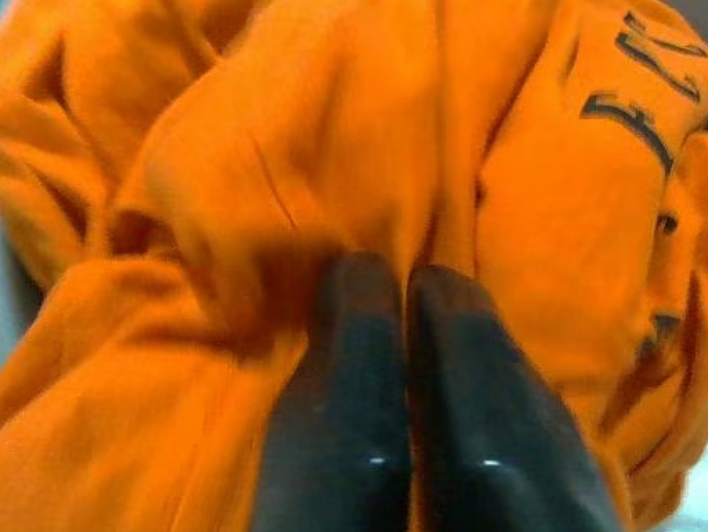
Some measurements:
Input: How much farther into the scene does the spot at pixel x=161, y=27 lie than the spot at pixel x=484, y=424? (Unit: cm)
Output: 5.4
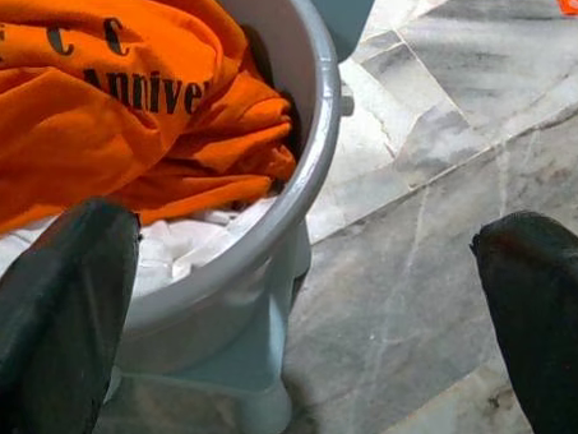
Input: How much farther into the scene does the spot at pixel x=470, y=142 lie than the spot at pixel x=184, y=189? (Unit: cm)
Output: 67.1
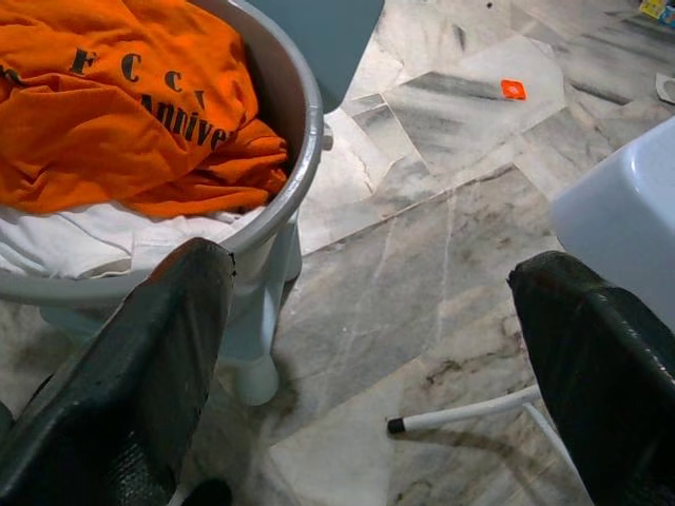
Input: How much farther into the scene does the spot at pixel x=442, y=79 lie than the spot at pixel x=430, y=341? (Unit: cm)
Output: 29.2
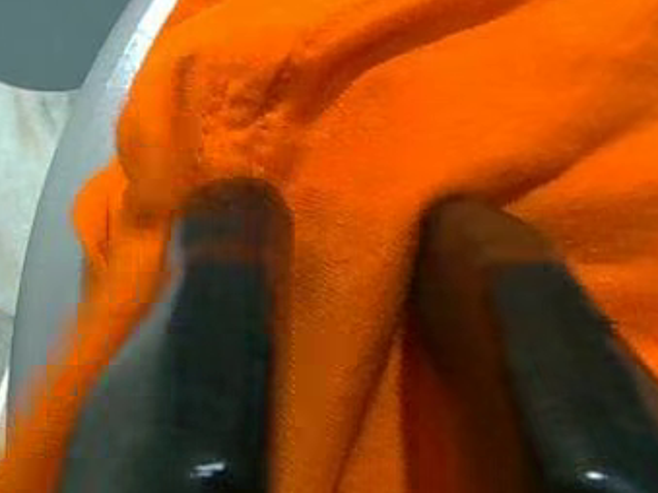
Input: How much farther into the scene does the spot at pixel x=33, y=146 lie than the spot at pixel x=125, y=365? (Unit: cm)
Output: 63.3
